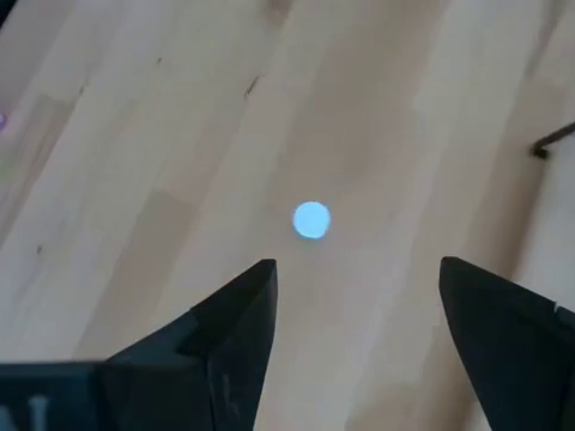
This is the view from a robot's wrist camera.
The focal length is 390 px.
From where the picture was taken, pixel (272, 211) is about 35.0 cm away.
Pixel (389, 218) has a depth from the camera of 34.6 cm.
The distance between the lens and pixel (177, 266) is 34.5 cm.
The range from the camera to pixel (573, 164) is 30.5 cm.
As the crow flies, pixel (14, 182) to pixel (573, 164) is 48.5 cm.
Pixel (14, 182) appears at a camera distance of 36.0 cm.
Seen from the camera, pixel (302, 414) lies at a depth of 32.6 cm.
